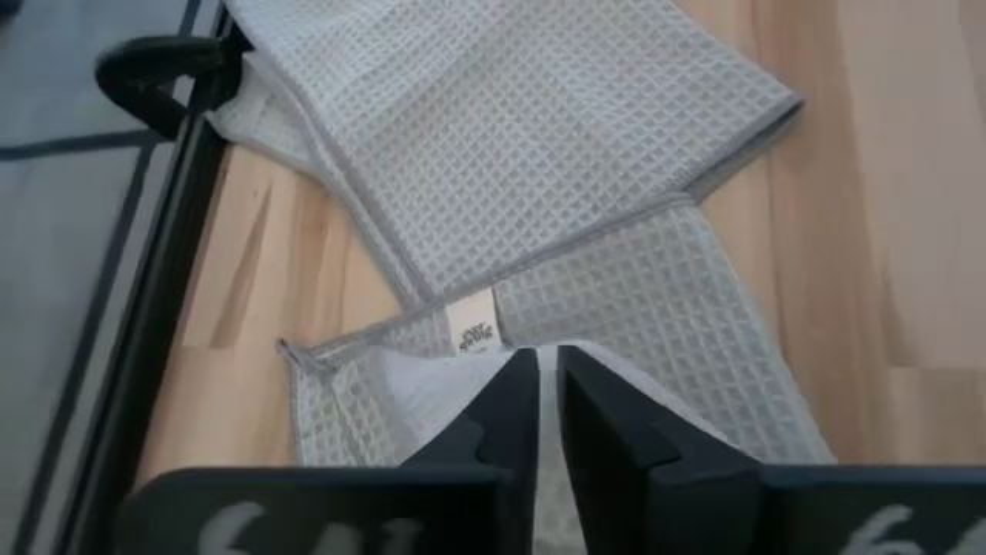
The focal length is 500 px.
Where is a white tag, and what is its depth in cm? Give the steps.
Location: (470, 313)
Edge pixels: (468, 298), (479, 351)
Span in pixels = sqrt((479 - 468)**2 + (351 - 298)**2) = 54 px
Actual span ~ 2.6 cm
Distance = focal length * actual span / span in pixels = 500 * 2.6 / 54 = 24.1 cm
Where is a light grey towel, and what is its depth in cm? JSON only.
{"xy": [498, 122], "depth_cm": 26.5}
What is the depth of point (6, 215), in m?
1.878
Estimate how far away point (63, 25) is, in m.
2.177
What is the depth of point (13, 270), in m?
1.767
